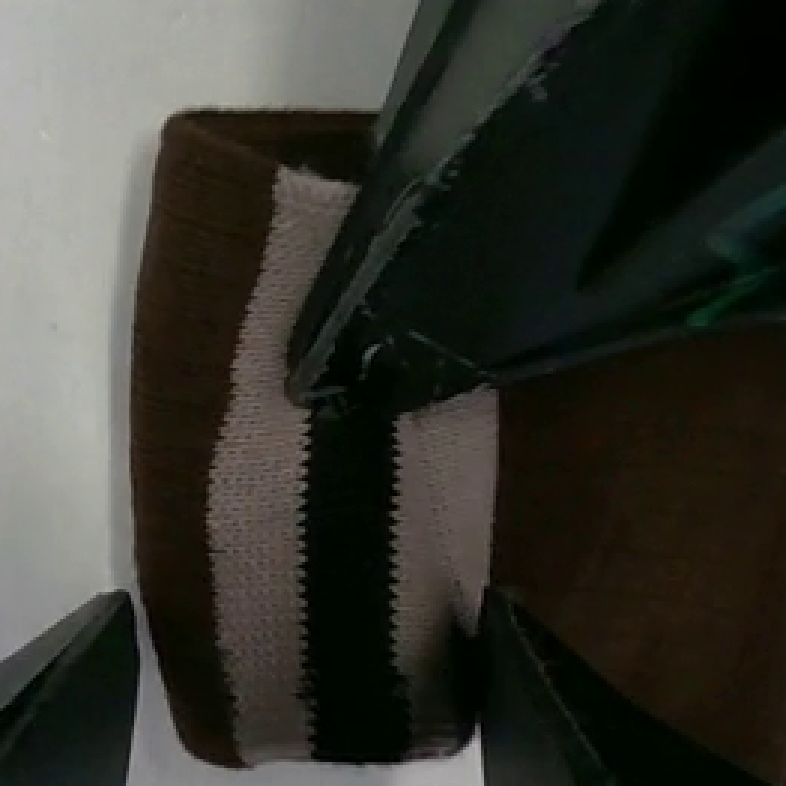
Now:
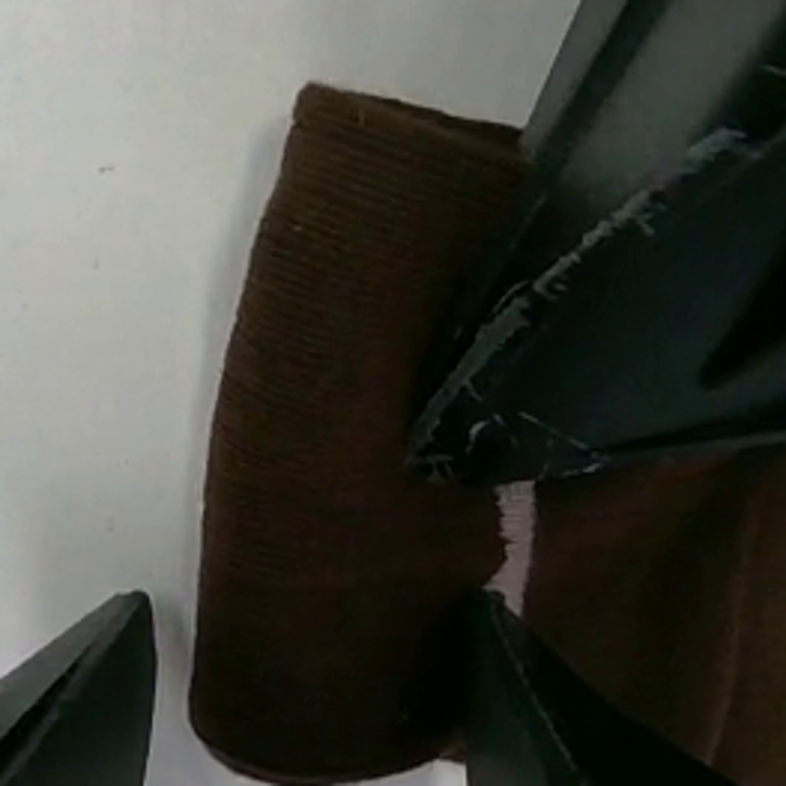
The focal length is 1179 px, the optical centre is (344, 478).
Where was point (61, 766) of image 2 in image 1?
on the gripper
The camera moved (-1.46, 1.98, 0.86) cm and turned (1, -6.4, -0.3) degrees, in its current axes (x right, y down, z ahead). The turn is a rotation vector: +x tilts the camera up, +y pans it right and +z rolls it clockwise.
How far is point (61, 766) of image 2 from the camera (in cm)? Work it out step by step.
In image 1: it moves with the camera, so can't triangulate
Depth by eye ≈ 10.4 cm
